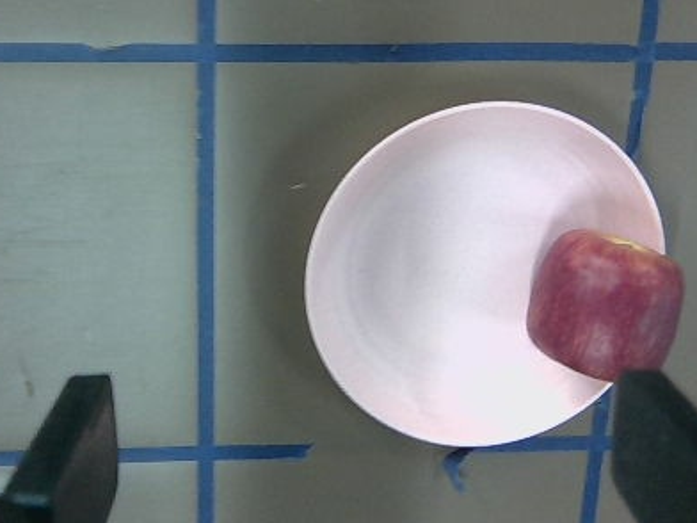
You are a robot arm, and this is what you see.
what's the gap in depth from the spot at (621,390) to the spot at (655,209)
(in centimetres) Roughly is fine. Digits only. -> 31
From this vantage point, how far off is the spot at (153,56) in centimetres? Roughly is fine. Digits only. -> 43
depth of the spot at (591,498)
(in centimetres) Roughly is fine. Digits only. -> 56
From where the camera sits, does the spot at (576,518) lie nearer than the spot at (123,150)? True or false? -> False
